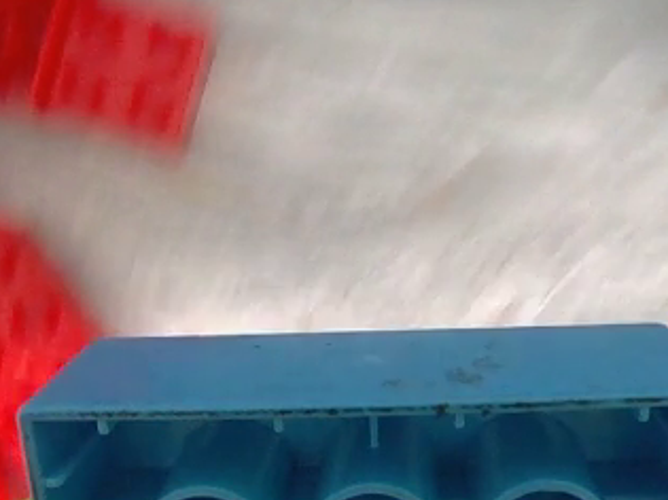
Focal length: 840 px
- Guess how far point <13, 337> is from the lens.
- Approximately 192 mm.
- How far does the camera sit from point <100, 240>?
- Approximately 211 mm.
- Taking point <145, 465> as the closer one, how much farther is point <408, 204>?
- Approximately 128 mm.
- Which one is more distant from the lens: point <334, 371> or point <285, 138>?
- Point <285, 138>.
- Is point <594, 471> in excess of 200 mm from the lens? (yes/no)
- No.
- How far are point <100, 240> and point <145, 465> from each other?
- Approximately 134 mm.
